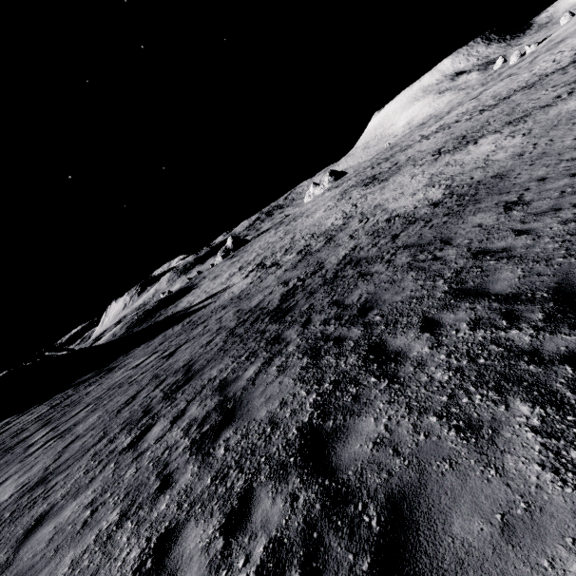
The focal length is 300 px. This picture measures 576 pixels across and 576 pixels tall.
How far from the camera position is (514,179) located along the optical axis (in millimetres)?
12370

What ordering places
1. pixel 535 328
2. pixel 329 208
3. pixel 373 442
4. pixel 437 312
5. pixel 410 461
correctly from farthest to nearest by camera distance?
pixel 329 208 → pixel 437 312 → pixel 535 328 → pixel 373 442 → pixel 410 461

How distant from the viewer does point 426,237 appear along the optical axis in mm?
11336

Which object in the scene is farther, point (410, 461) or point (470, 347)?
point (470, 347)

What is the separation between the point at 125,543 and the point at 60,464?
5714 mm

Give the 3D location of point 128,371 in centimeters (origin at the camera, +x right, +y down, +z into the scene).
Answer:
(-857, 447, 1622)

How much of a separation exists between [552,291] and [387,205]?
19.9m

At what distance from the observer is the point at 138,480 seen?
5327 millimetres

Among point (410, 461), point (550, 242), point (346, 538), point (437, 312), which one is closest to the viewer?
point (346, 538)

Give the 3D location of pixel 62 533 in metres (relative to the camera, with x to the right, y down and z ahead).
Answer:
(-3.71, 4.04, 4.92)

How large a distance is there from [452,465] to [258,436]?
290cm

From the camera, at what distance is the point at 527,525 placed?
2.17 m

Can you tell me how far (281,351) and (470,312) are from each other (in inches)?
172

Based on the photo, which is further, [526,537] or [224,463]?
[224,463]

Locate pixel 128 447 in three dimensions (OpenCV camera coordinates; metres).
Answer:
(-3.64, 3.64, 6.87)

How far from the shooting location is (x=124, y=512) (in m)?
4.64

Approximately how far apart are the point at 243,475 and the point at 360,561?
6.77 ft

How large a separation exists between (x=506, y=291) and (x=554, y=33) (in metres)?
109

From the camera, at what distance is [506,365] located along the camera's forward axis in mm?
3686

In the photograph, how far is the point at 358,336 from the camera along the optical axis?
254 inches

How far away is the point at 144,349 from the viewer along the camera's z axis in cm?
2144

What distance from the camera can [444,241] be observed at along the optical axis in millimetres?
9737
